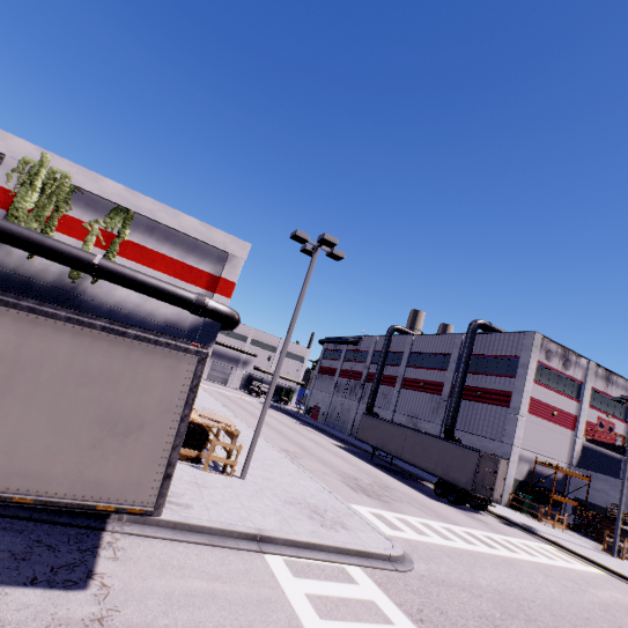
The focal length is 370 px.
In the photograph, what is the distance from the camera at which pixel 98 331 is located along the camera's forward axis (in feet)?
18.5

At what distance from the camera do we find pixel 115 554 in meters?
6.91

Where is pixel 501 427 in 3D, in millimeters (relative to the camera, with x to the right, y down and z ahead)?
(16315, 9983, 32572)

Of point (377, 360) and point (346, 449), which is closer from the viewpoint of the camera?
point (346, 449)

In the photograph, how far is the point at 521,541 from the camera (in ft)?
65.7

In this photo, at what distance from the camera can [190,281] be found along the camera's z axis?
20.2 meters

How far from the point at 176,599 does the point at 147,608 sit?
0.57 meters

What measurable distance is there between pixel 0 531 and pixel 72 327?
4362 millimetres

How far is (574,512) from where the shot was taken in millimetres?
30624

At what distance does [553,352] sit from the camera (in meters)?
34.1

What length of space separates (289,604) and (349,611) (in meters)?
1.41

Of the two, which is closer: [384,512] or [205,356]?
[205,356]

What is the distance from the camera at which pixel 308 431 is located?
137 feet

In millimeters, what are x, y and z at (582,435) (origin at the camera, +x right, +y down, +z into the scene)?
(24834, 11354, 34779)

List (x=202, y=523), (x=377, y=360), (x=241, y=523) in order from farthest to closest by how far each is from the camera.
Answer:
(x=377, y=360) > (x=241, y=523) > (x=202, y=523)

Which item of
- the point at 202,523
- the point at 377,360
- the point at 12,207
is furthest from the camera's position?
the point at 377,360

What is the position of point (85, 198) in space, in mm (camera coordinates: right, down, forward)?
(-11476, -5741, 18337)

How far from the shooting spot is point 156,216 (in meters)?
19.5

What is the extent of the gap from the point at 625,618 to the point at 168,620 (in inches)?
638

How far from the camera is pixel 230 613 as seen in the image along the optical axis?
632 centimetres

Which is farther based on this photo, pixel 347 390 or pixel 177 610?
pixel 347 390

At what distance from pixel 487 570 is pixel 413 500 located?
347 inches

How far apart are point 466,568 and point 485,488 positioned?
41.7 feet
